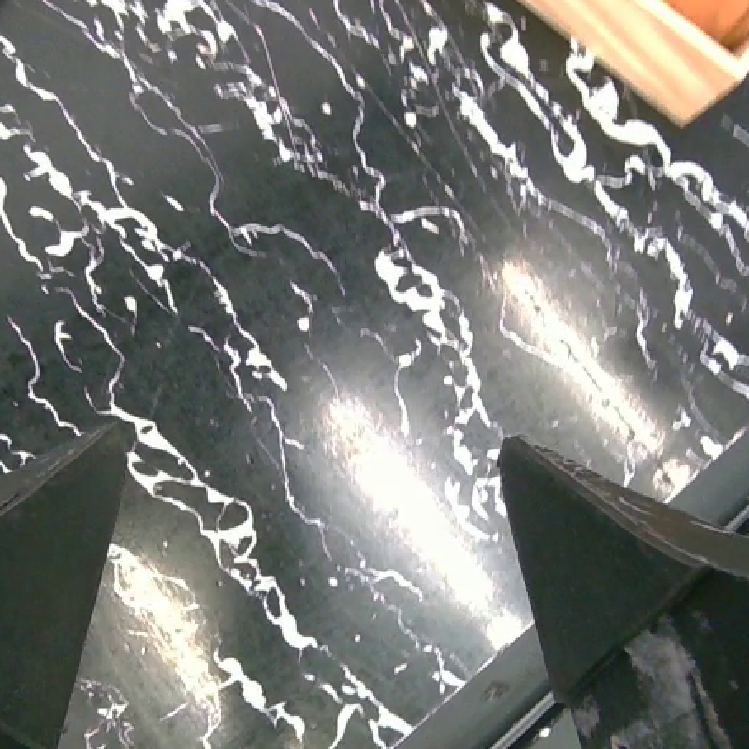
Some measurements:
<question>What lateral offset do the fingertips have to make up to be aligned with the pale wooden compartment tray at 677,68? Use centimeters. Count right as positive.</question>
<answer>+19.9</answer>
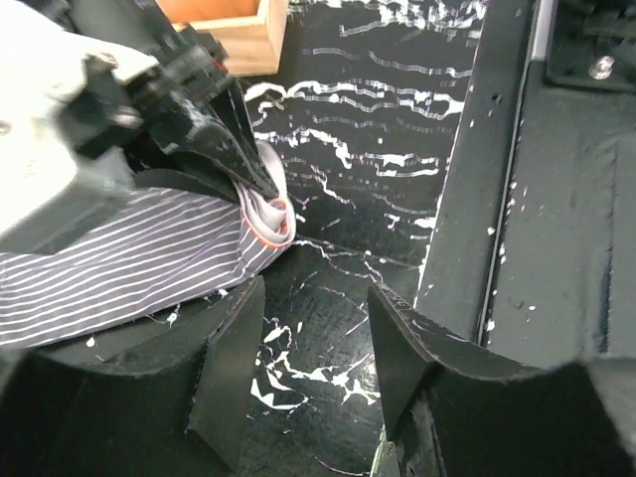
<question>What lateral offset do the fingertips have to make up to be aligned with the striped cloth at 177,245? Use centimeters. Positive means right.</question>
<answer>-9.8</answer>
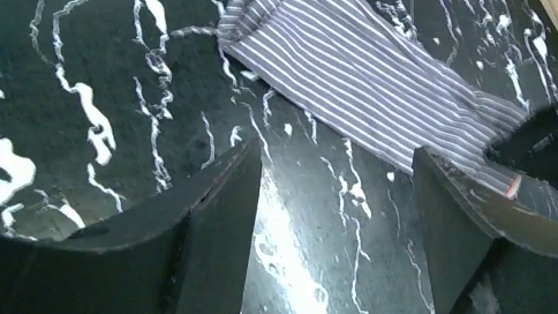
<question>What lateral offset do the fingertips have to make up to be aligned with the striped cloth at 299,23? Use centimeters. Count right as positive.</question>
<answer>-3.5</answer>
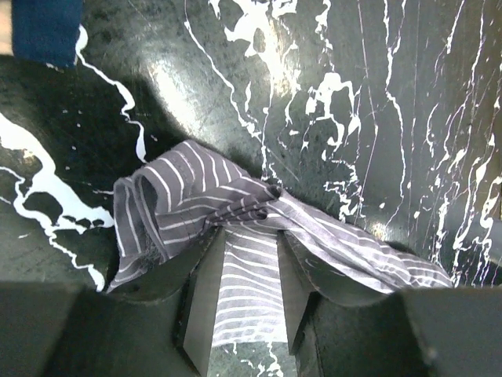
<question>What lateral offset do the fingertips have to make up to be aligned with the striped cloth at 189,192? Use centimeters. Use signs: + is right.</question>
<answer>-2.4</answer>
